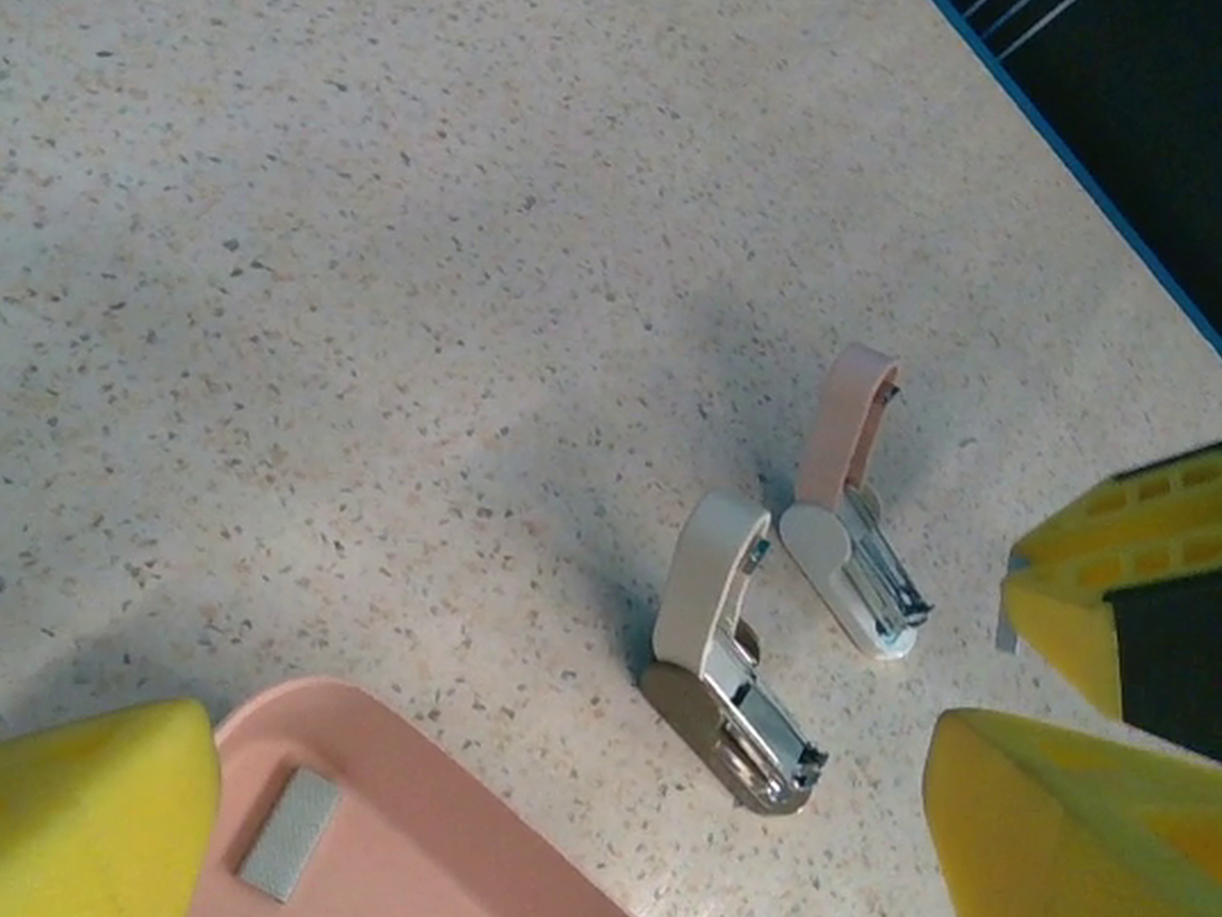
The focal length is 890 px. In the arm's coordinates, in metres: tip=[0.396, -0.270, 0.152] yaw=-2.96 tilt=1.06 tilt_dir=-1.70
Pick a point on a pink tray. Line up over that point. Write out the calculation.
Pink tray: at (427, 881)
Going straight down, the gripper lands at: (281, 837)
Gap right in the picture ≈ 0.037 m
Gap up in the picture ≈ -0.008 m
Picture right, in the arm's axes = (cos(yaw), sin(yaw)) = (cos(-2.96), sin(-2.96)) = (-0.984, -0.181)
Picture up, in the arm's axes = (-sin(yaw), cos(yaw)) = (0.181, -0.984)
Move = gap right × picture right + gap up × picture up = 0.037 × (-0.984, -0.181) + (-0.008) × (0.181, -0.984) = (-0.038, 0.001) m
Goal = tip + move = (0.396, -0.270) + (-0.038, 0.001) = (0.358, -0.269) m
Length of the move = √((-0.038)² + 0.001²) = 0.038 m
Lined up already (within 0.02 m)? 0.038 ≥ 0.02, so no
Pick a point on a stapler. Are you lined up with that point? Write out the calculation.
Stapler: at (701, 683)
Going straight down, the gripper lands at: (281, 837)
Gap right in the picture ≈ 0.102 m
Gap up in the picture ≈ 0.042 m
Picture right, in the arm's axes = (cos(yaw), sin(yaw)) = (cos(-2.96), sin(-2.96)) = (-0.984, -0.181)
Picture up, in the arm's axes = (-sin(yaw), cos(yaw)) = (0.181, -0.984)
Move = gap right × picture right + gap up × picture up = 0.102 × (-0.984, -0.181) + 0.042 × (0.181, -0.984) = (-0.093, -0.060) m
Goal = tip + move = (0.396, -0.270) + (-0.093, -0.060) = (0.303, -0.330) m
Length of the move = √((-0.093)² + (-0.060)²) = 0.111 m
Lined up (within 0.02 m)? 0.111 ≥ 0.02, so no
